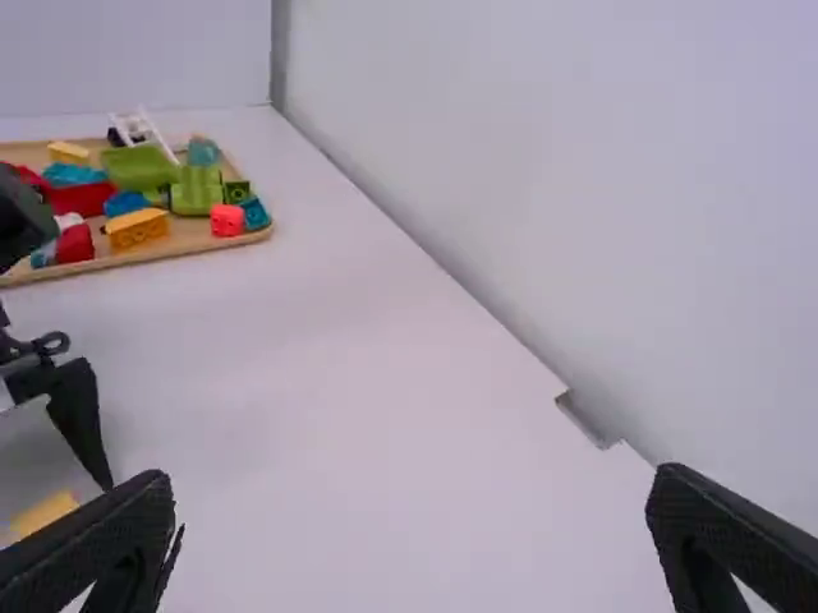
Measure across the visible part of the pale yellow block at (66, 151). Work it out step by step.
Actual size ~ 4.5 cm
Opposite edges: (48, 150), (89, 154)
Apparent size = sqrt((89 - 48)**2 + (154 - 150)**2) = 41 px
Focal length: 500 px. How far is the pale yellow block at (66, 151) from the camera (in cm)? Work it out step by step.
Distance from the camera = focal length * actual size / apparent size = 500 * 4.5 / 41 = 54.9 cm
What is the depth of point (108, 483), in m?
0.328
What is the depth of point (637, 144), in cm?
41.6
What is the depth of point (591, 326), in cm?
49.4
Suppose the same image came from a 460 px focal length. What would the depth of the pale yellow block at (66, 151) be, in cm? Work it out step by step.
Distance from the camera = focal length * actual size / apparent size = 460 * 4.5 / 41 = 50.5 cm
